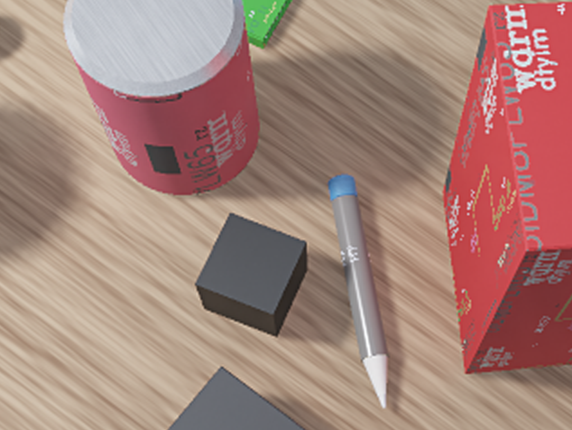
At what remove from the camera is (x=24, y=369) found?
510mm

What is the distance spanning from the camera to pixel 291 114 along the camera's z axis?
55.6cm

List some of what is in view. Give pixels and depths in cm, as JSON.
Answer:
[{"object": "box", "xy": [569, 183], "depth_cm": 34.9}, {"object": "can", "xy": [166, 65], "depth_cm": 44.3}]

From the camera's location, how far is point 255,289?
0.480 m

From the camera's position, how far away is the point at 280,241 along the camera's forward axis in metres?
0.489

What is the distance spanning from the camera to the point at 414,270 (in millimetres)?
521
